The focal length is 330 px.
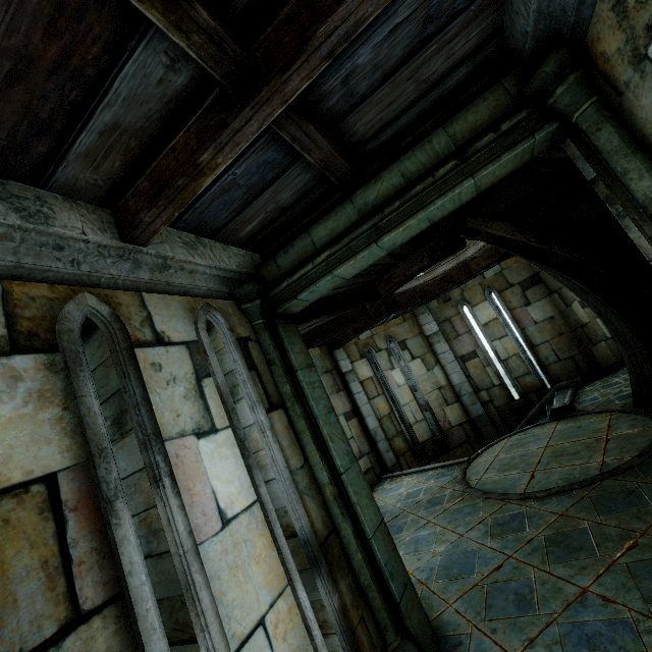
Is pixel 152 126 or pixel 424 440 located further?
pixel 424 440

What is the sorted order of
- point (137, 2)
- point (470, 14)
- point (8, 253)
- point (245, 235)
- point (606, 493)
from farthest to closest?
point (606, 493) → point (245, 235) → point (470, 14) → point (8, 253) → point (137, 2)

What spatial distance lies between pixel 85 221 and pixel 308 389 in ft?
7.64

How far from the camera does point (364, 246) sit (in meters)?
3.06

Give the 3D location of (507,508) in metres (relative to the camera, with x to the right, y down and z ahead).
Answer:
(2.71, 2.73, 4.86)

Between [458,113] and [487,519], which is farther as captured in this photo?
[487,519]

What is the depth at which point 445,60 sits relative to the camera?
8.00 feet

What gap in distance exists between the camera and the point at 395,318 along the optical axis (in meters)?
11.3

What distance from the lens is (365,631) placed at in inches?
103

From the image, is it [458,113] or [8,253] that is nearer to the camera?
[8,253]

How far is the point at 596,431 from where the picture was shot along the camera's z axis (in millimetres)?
5988

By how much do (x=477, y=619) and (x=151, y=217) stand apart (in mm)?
4622

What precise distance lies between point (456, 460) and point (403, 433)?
8.57ft

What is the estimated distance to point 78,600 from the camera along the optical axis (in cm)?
142

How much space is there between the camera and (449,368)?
10.8 m

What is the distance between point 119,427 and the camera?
201 cm

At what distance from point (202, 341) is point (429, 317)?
9.62m

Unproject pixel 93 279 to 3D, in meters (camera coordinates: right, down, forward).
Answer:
(-1.56, -0.31, 2.18)

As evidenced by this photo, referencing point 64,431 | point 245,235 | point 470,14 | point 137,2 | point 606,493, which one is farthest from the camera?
point 606,493

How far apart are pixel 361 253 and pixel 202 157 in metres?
1.62

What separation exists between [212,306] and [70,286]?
1.08 metres

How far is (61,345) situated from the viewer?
182 centimetres

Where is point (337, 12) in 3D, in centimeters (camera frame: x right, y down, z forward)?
(6, -147, 153)
